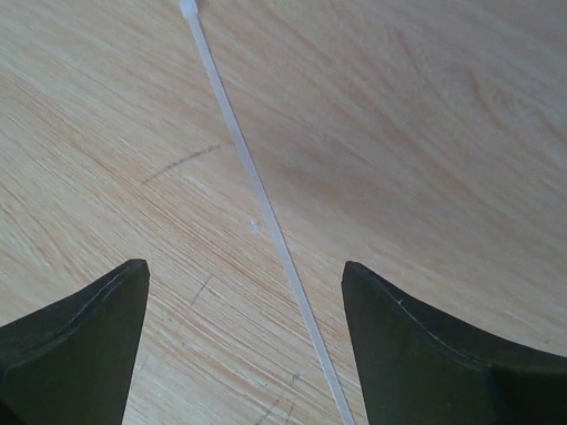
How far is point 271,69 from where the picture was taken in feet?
0.666

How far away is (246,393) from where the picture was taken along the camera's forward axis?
0.660ft

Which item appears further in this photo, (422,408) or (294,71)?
(294,71)

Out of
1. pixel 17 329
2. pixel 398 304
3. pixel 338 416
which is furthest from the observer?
pixel 338 416

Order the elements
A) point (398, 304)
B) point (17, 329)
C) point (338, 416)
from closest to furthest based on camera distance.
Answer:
point (17, 329)
point (398, 304)
point (338, 416)

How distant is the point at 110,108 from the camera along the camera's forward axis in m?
0.208

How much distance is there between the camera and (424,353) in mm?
84

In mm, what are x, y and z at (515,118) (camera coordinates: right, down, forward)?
(101, -41, 195)

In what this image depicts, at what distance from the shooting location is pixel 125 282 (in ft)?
0.387

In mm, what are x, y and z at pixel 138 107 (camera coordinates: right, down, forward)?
(-70, -51, 207)

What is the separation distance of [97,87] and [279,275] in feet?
0.418

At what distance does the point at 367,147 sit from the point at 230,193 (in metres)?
0.066

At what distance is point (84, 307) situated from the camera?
0.309 ft

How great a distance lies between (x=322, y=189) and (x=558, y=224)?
0.102 metres

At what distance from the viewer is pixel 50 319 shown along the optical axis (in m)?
0.087

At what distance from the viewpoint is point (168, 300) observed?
0.671 feet

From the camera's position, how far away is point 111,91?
208 mm

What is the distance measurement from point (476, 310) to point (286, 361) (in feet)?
0.286

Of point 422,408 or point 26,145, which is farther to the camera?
point 26,145

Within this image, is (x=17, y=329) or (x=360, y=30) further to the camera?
(x=360, y=30)

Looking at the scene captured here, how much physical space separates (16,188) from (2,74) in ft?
0.190

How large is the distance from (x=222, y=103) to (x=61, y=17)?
9.4cm

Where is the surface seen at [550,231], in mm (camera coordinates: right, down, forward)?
(115, 8, 193)
